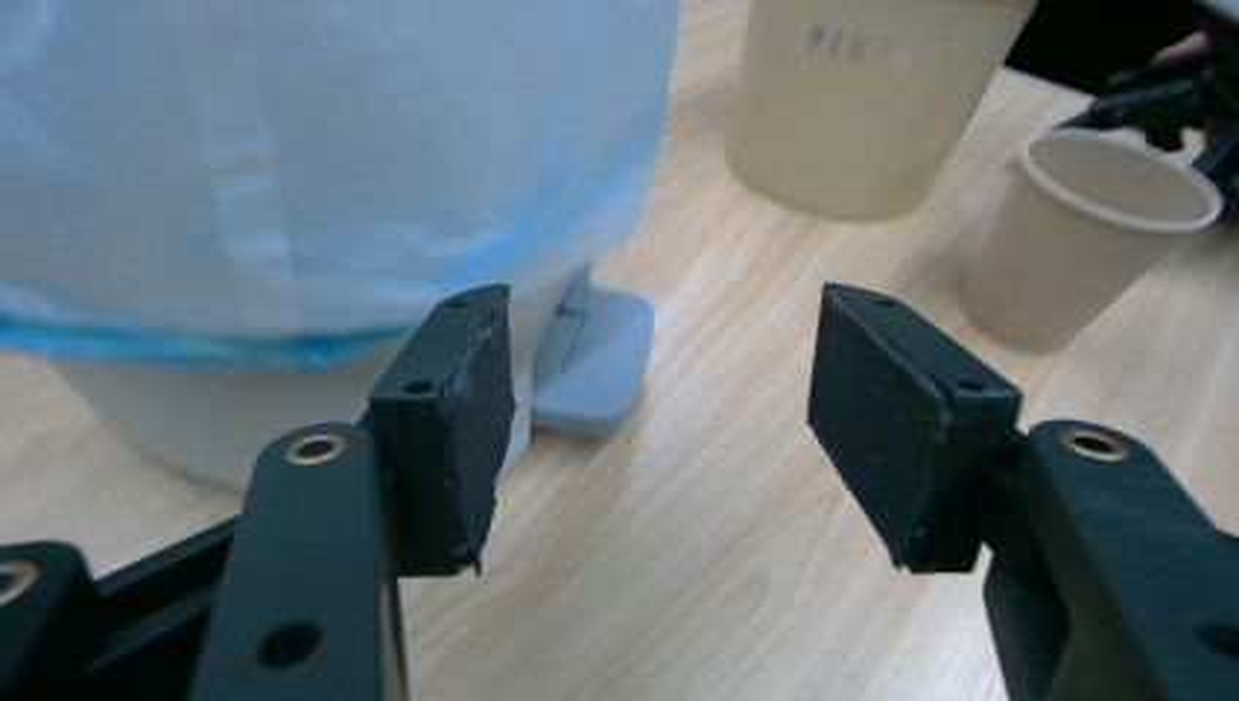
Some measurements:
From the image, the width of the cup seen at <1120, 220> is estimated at 0.070 m.
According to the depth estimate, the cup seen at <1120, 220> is 0.247 m from the camera.
